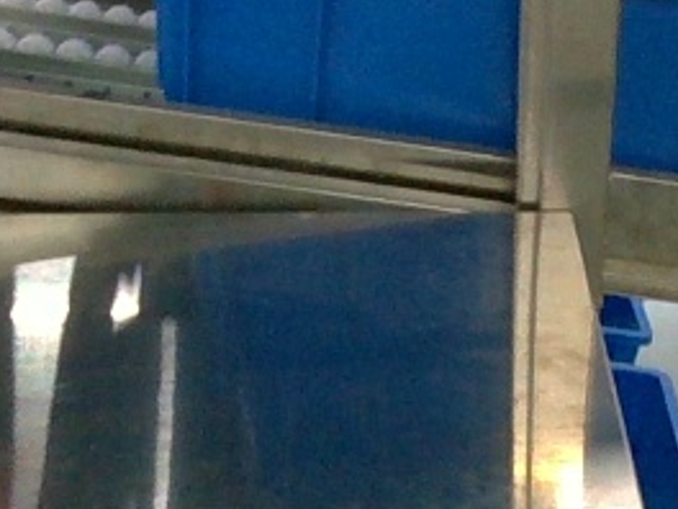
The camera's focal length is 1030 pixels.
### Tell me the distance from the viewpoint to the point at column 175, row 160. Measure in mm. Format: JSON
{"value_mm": 797}

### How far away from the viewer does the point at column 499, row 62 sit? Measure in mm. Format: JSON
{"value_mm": 790}

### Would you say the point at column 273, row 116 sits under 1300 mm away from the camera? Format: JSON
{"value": true}

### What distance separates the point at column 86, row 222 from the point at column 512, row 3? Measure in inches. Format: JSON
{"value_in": 13.6}

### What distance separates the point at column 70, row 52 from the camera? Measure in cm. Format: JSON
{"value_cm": 101.4}

